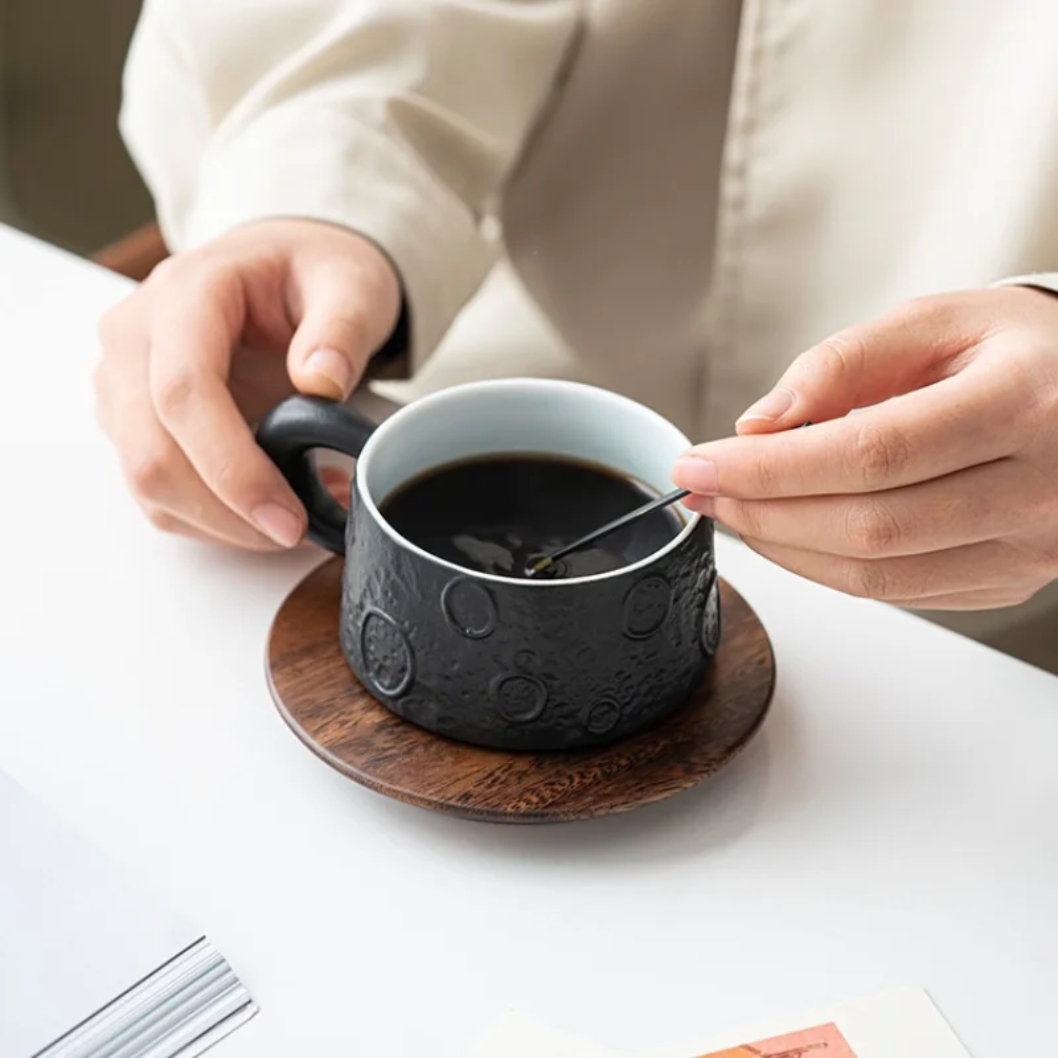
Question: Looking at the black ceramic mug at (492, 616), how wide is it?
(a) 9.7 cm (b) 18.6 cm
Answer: a

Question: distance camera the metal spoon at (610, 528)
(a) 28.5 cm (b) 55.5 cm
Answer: b

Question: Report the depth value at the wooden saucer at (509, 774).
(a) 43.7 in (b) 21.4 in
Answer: b

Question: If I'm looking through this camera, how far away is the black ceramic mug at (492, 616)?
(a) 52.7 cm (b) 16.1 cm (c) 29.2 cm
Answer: a

